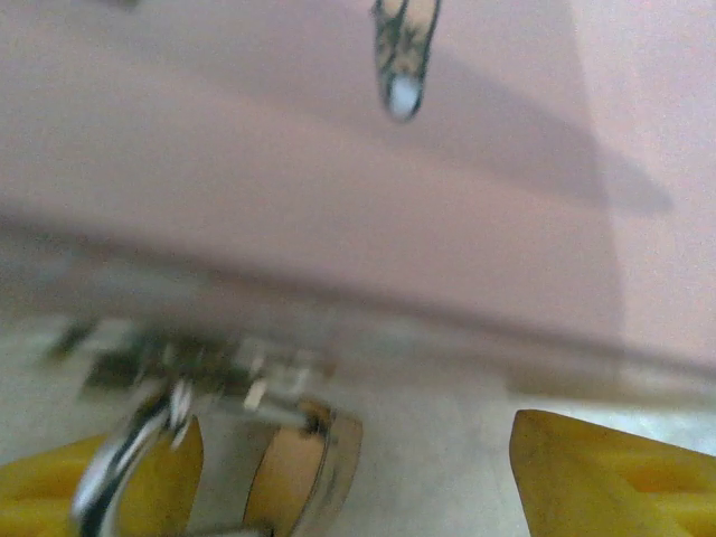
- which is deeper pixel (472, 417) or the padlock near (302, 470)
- Pixel (472, 417).
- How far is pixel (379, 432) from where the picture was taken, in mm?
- 120 millimetres.
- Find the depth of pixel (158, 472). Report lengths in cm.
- 7.4 centimetres.
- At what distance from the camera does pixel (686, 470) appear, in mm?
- 66 millimetres.
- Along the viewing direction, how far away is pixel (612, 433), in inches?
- 3.0 inches.
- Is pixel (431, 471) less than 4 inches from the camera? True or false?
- False.
